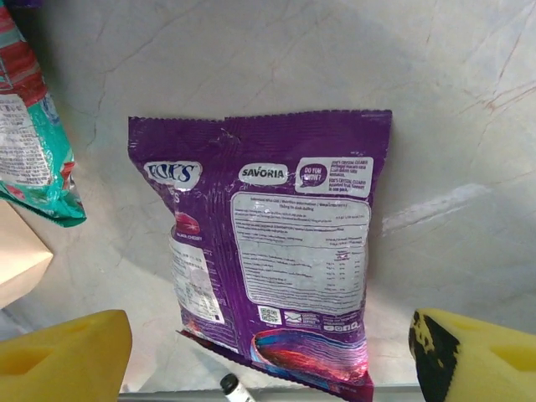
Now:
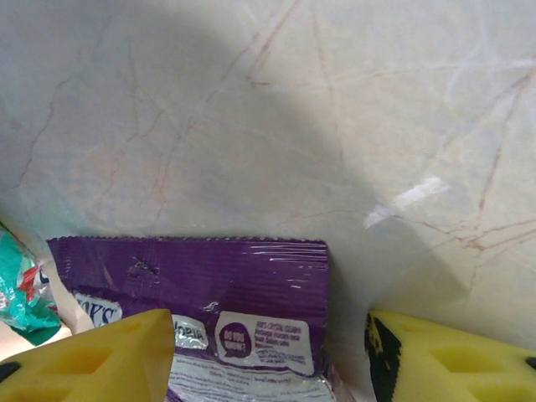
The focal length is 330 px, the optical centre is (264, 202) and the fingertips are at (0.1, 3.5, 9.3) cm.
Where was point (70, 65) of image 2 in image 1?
out of view
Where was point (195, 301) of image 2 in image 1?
[278, 154]
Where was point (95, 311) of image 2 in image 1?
[174, 168]
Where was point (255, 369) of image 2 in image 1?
[322, 196]
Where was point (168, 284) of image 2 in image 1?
[253, 145]
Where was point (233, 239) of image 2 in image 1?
[316, 111]
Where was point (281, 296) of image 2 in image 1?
[354, 145]
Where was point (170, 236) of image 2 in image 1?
[256, 115]
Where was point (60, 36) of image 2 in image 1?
out of view
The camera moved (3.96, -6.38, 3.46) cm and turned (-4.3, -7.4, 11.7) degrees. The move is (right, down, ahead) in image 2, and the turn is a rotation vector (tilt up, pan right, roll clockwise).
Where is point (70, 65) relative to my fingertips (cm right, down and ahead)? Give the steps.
In image 1: out of view, so can't triangulate
Depth by eye ≈ 8.1 cm
Right of the camera = (x - centre x) * depth / focal length = (70 - 264) * 8.1 / 330 = -4.8 cm
Down from the camera = (y - centre y) * depth / focal length = (65 - 202) * 8.1 / 330 = -3.4 cm
Offset = (right, down, depth) - fingertips = (-4.8, -3.4, 8.1) - (0.1, 3.5, 9.3) = (-4.9, -6.9, -1.2) cm
Between the fingers? no
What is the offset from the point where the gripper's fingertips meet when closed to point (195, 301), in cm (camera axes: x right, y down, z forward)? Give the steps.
In image 1: (278, 154)
Lens distortion: small
Without the rotation = (278, 154) rotated by (4.3, 7.4, -11.7) degrees = (308, 121)
Shift in y = 121 - 301 = -180 px
Pixels from centre = 121 - 202 = -81 px
Depth = (focal length * move down - pixels from centre * move ahead) / shift = (330 * (-6.38) - (-81) * 3.46) / (-180) = (-2105.4 - (-280.26)) / (-180) = -1825.14 / (-180) = 10.1 cm
Right of the camera = (x - centre x) * depth / focal length = (195 - 264) * 10.1 / 330 = -2.1 cm
Down from the camera = (y - centre y) * depth / focal length = (301 - 202) * 10.1 / 330 = 3.0 cm
Offset = (right, down, depth) - fingertips = (-2.1, 3.0, 10.1) - (0.1, 3.5, 9.3) = (-2.2, -0.5, 0.8) cm
Between the fingers? maybe
